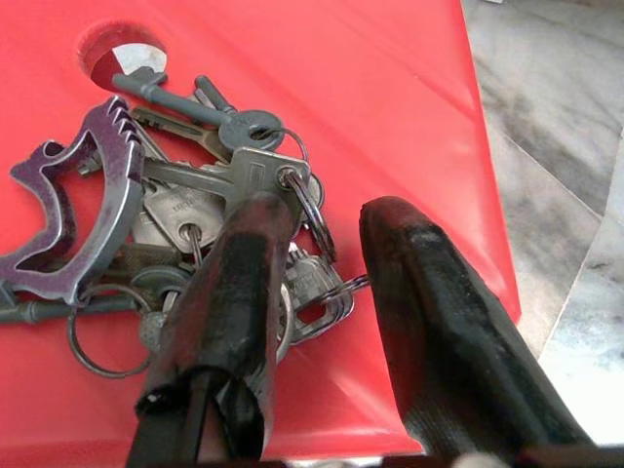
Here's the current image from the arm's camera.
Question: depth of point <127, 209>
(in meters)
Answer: 0.099 meters

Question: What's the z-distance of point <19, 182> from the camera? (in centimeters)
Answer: 10.9 centimeters

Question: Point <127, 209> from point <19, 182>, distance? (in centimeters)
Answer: 3.6 centimeters

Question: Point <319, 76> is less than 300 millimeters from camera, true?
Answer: yes

